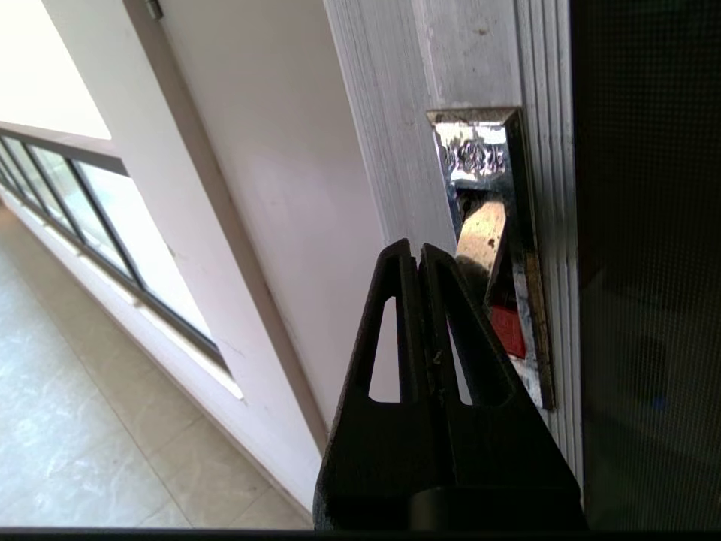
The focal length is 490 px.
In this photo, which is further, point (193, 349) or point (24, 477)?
point (24, 477)

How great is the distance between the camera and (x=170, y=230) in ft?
3.473

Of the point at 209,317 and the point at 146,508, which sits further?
the point at 146,508

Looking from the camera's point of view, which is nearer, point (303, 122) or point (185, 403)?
point (303, 122)

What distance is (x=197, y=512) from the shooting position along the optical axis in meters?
1.750

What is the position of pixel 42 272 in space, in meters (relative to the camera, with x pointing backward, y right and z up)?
(-4.077, -2.616, -0.013)

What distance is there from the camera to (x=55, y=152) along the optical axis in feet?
6.283

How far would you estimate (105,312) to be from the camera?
3.199m

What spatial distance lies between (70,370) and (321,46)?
287.4 centimetres

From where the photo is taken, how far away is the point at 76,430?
2297 mm

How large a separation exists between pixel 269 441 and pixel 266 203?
947 millimetres

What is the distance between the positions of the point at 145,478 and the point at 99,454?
32.4 cm

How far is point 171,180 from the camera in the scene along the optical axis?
887mm

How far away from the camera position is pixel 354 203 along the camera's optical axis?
1.790ft

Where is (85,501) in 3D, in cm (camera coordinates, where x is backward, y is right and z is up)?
(-192.9, -107.6, -90.4)

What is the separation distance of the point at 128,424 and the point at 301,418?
5.138ft

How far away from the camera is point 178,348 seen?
180.0cm
